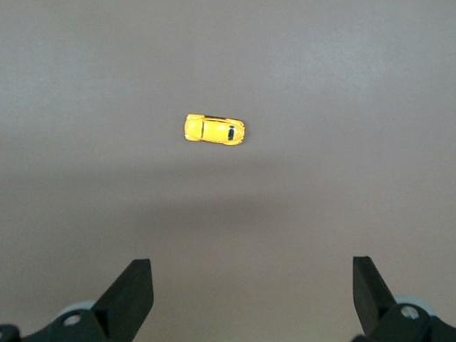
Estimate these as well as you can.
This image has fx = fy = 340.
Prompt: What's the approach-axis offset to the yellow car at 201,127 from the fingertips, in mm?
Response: 422

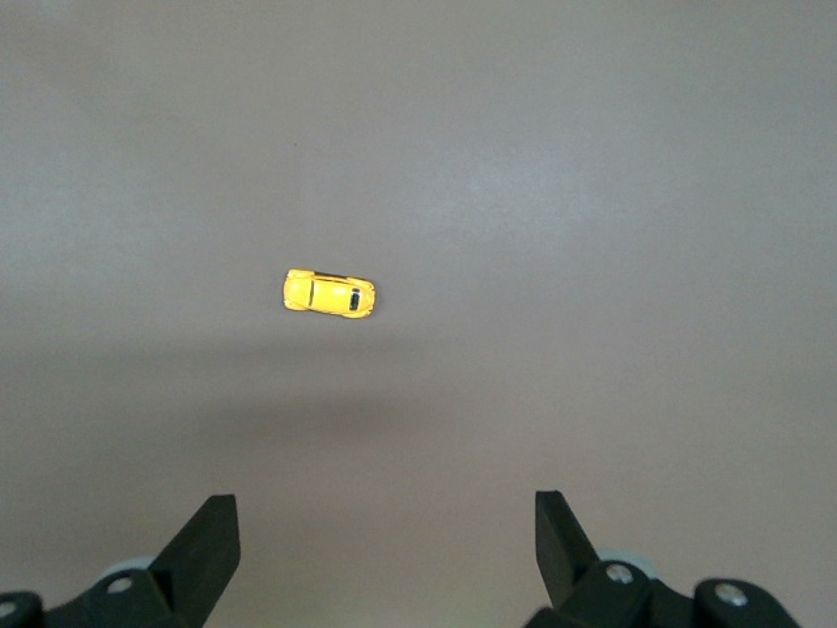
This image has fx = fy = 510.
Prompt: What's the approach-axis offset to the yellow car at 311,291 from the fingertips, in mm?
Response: 407

